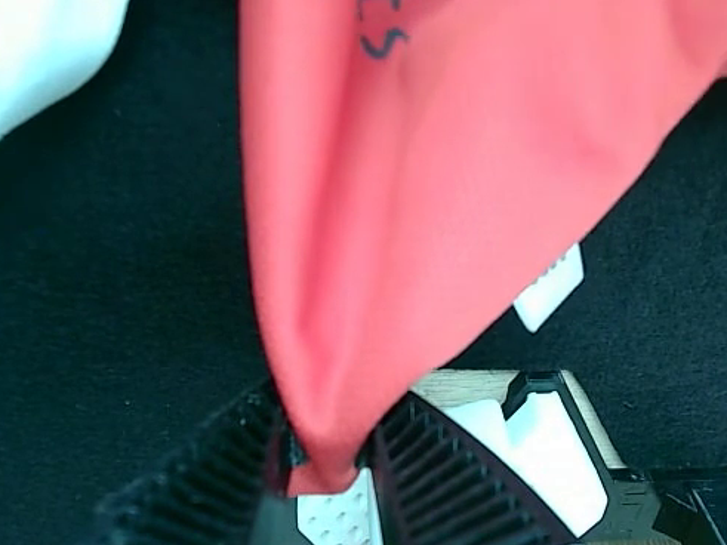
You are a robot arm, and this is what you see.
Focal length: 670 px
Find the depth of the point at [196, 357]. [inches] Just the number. 8.6
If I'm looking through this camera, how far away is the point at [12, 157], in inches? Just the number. 7.6
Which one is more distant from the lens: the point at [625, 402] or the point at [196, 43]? point at [625, 402]
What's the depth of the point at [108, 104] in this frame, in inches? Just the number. 7.4
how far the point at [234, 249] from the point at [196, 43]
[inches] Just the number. 2.3
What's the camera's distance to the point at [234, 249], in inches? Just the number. 8.0
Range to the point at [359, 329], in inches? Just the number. 4.8
